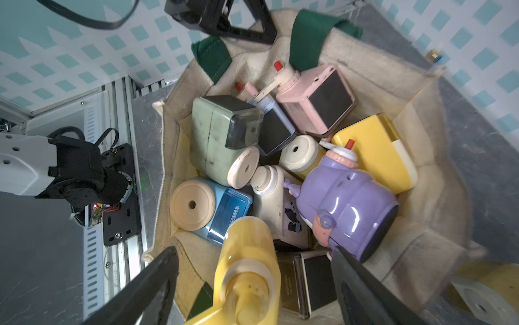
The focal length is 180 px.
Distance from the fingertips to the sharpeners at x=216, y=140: 112 millimetres.
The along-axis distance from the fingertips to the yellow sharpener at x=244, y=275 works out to 7 millimetres.
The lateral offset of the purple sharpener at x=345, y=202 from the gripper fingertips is 73 millimetres right.
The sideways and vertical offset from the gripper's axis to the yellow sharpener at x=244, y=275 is 7 millimetres left and 22 millimetres down.
